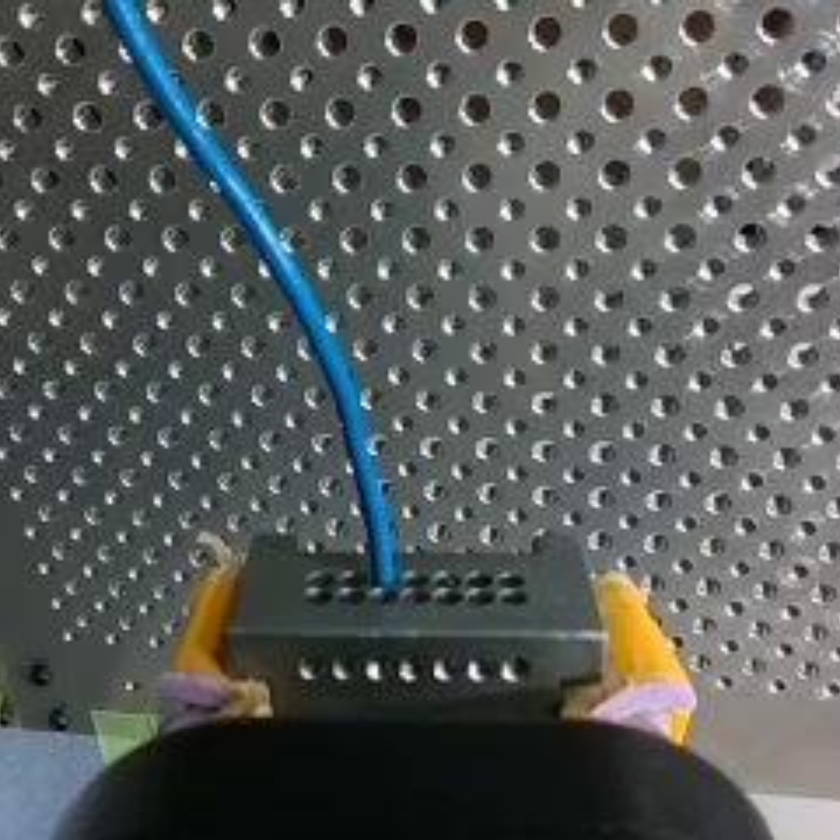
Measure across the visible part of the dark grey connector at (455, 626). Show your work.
Physical size ≈ 4.2 cm
Edges: (218, 626), (600, 626)
Size in pixels = 600 - 218 = 382 px
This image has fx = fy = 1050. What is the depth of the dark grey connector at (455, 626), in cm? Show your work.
Depth = focal length · physical size / size in pixels = 1050 · 4.2 / 382 = 11.5 cm
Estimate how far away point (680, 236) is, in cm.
32.0
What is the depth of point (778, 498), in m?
0.370
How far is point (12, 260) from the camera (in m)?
0.361
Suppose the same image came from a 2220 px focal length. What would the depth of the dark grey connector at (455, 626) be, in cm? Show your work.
Depth = focal length · physical size / size in pixels = 2220 · 4.2 / 382 = 24.4 cm
